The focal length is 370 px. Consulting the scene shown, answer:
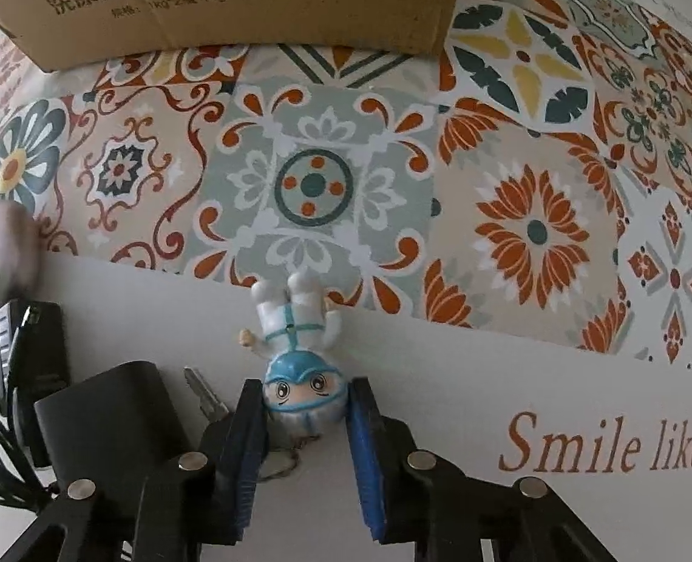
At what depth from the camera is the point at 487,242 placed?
0.444 feet

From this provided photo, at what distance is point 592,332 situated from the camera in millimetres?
129

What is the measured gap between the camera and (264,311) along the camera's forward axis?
119 mm

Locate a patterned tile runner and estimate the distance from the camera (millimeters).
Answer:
(513, 218), 137 millimeters

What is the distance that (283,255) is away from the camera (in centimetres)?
13.5

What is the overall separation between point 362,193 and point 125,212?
10.0 centimetres

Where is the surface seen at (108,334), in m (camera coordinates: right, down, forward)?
(-0.097, 0.021, 0.130)

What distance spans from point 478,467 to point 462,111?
5.62 inches

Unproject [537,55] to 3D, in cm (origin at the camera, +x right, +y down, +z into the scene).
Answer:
(10.5, -11.9, 15.3)

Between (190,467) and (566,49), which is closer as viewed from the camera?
(190,467)

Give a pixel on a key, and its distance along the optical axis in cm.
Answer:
[206,394], 12.6 cm

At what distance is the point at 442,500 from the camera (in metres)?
0.07

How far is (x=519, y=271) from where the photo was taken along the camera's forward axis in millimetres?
133

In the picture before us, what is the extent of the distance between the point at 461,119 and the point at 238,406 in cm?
14.0

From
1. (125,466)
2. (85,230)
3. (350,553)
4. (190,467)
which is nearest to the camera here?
(190,467)

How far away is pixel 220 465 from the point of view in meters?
0.07

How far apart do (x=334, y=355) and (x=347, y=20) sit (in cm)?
13.6

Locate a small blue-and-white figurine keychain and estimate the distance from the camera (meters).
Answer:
(300, 364), 0.106 meters

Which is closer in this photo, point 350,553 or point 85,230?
point 350,553

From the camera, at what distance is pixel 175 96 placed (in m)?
0.15
